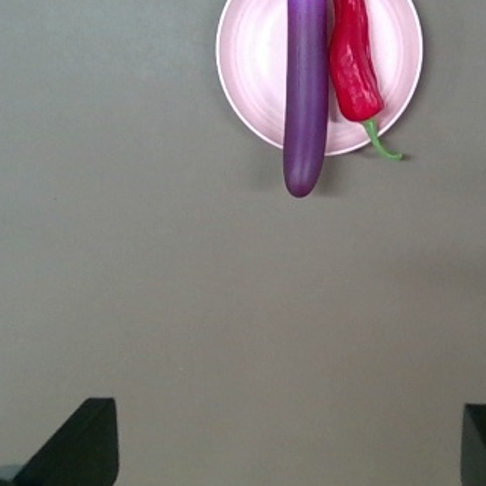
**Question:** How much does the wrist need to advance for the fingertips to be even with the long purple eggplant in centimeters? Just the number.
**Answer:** 38

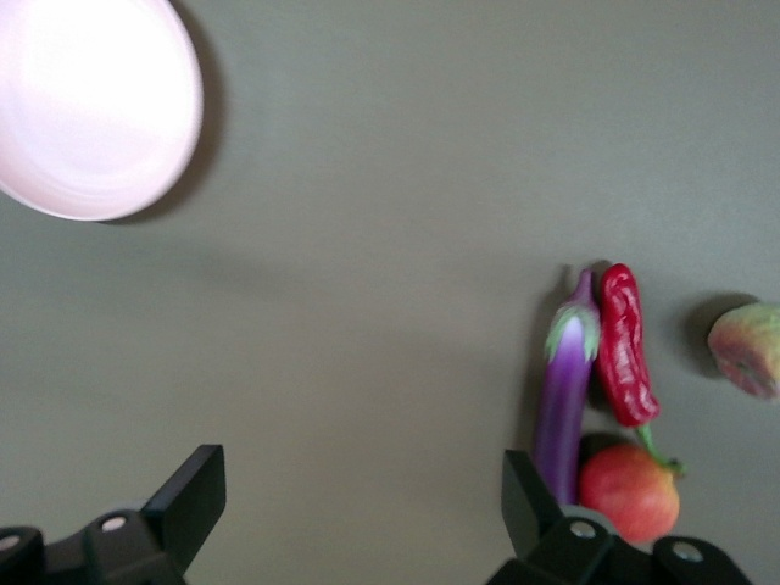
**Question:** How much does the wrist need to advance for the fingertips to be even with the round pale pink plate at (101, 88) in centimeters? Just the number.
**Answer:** 22

